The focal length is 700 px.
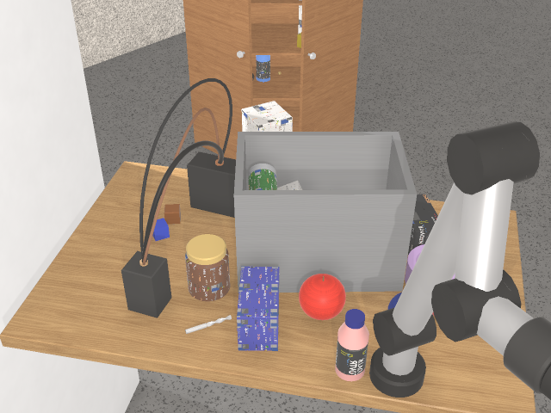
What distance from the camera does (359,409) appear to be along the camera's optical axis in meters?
2.04

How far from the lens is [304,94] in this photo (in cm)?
279.1

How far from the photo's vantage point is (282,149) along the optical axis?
1304 millimetres

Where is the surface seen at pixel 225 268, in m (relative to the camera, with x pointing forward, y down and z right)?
(1.225, 0.109, -0.086)

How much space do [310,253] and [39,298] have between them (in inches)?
19.28

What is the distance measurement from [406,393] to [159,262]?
45.9 centimetres

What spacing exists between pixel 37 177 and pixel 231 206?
0.38m

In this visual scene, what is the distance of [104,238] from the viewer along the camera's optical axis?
1392 mm

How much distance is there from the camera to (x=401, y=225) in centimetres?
117.8

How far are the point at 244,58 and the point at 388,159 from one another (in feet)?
5.00

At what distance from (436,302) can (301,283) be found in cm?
50.1

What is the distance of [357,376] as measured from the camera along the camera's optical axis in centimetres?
110.4

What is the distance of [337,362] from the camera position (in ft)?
3.63

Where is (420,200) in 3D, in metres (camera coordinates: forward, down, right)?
(1.373, -0.013, 0.288)

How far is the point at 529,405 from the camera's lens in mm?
1068

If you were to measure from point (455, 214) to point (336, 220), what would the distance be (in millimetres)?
389

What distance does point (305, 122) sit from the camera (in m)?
2.88

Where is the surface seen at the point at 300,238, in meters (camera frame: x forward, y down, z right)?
(1.193, 0.055, 0.044)
